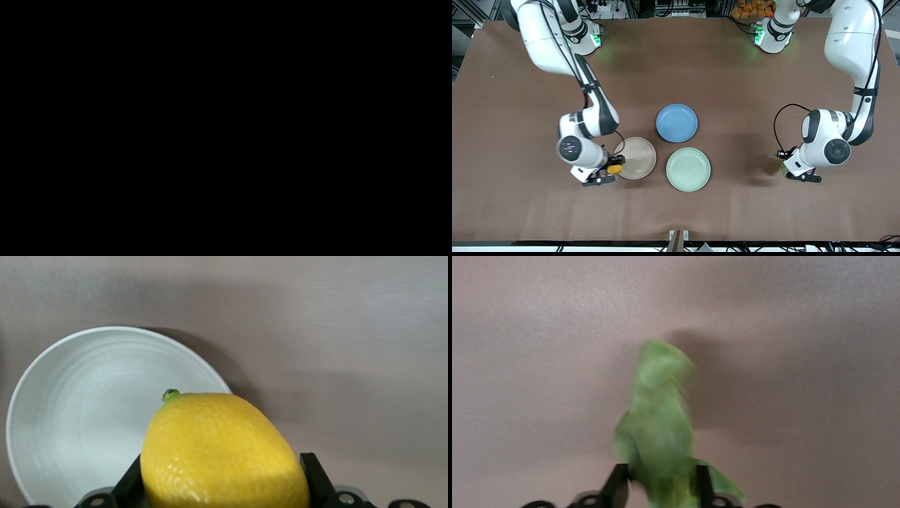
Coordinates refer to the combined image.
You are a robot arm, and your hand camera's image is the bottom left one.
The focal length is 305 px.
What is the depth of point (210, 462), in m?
0.115
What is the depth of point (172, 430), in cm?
12.9
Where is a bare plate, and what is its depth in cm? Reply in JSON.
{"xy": [75, 411], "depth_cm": 23.7}
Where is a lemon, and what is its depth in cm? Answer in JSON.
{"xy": [223, 466], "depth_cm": 11.4}
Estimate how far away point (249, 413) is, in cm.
13.9
